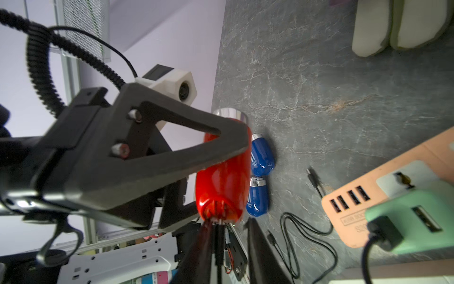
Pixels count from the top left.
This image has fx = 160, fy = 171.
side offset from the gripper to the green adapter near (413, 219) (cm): 10.5 to the right
